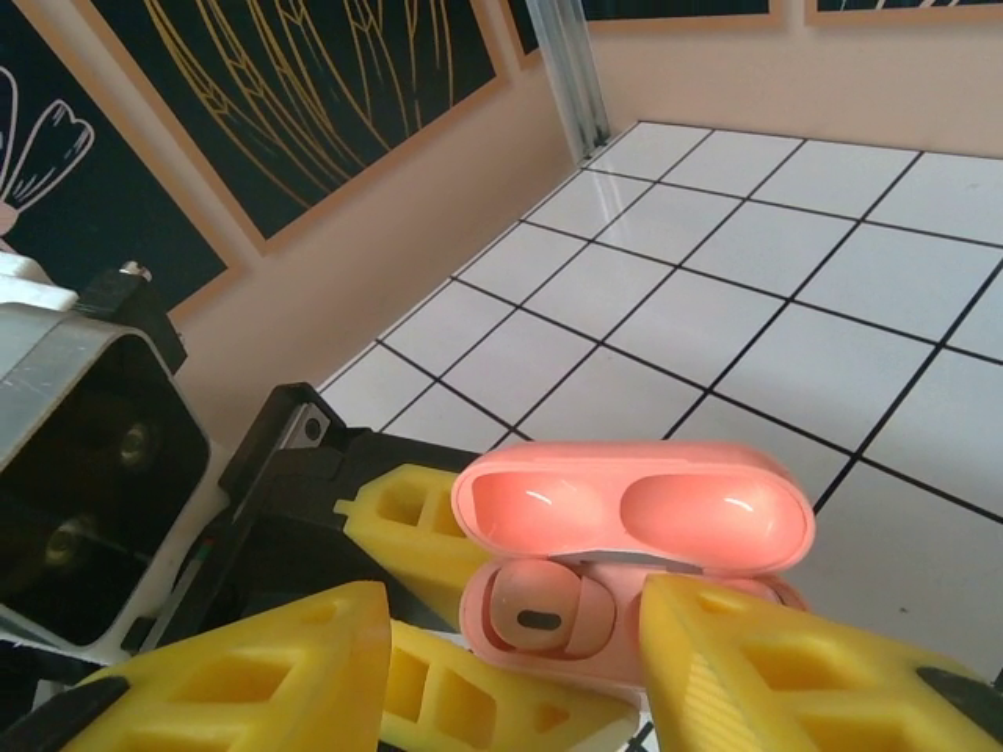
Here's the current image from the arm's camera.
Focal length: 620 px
Which is shorter in length in real life, the tile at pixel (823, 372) or the earbud?
Options: the earbud | the tile
the earbud
Measured from the tile, is the lid up or down in the camera frame?
Options: down | up
down
Going by the photo, to move the lid to where the earbud is, would you go right or left?
Options: left | right
left
With the earbud as the goal, is the required motion of the tile to the left or to the right in the image?
Options: left | right
left
